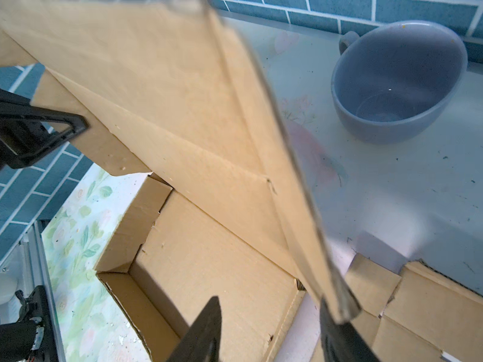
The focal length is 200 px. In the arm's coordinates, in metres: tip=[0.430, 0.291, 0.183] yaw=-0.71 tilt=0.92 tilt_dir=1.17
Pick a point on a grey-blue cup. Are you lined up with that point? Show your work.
Grey-blue cup: at (400, 68)
Going straight down, the gripper lands at: (319, 289)
Error right in the picture ~ 0.127 m
Error up in the picture ~ 0.231 m
Picture right, in the arm's axes = (cos(yaw), sin(yaw)) = (cos(-0.71), sin(-0.71)) = (0.758, -0.652)
Picture up, in the arm's axes = (-sin(yaw), cos(yaw)) = (0.652, 0.758)
Move = error right * picture right + error up * picture up = 0.127 * (0.758, -0.652) + 0.231 * (0.652, 0.758) = (0.247, 0.092) m
Goal = tip + move = (0.430, 0.291) + (0.247, 0.092) = (0.677, 0.383) m
Length of the move = sqrt(0.247**2 + 0.092**2) = 0.264 m
Lined up (within 0.02 m)? 0.264 >= 0.02, so no
